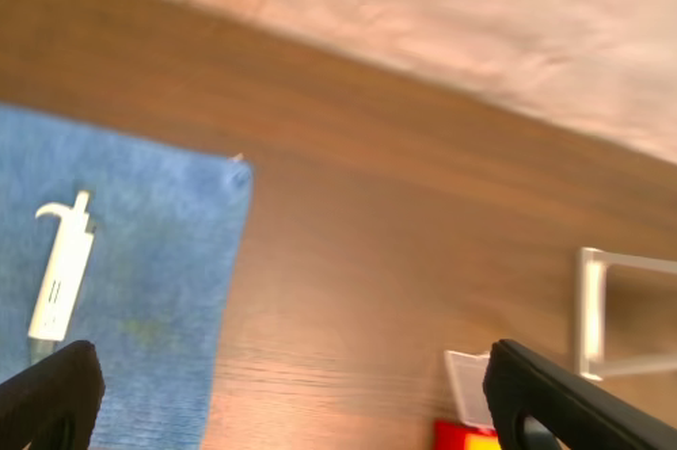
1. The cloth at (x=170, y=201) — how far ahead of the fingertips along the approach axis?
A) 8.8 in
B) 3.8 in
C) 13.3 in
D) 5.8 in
C)
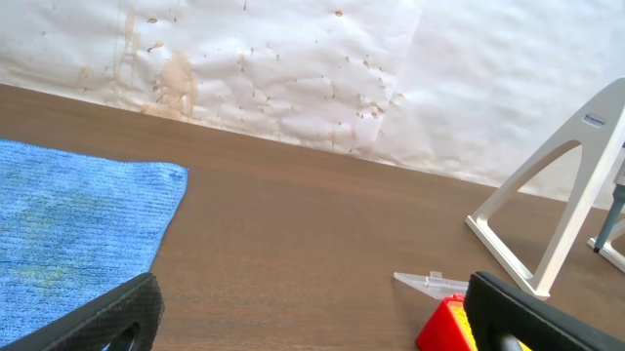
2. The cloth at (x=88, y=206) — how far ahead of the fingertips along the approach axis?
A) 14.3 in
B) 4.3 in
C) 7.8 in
C)
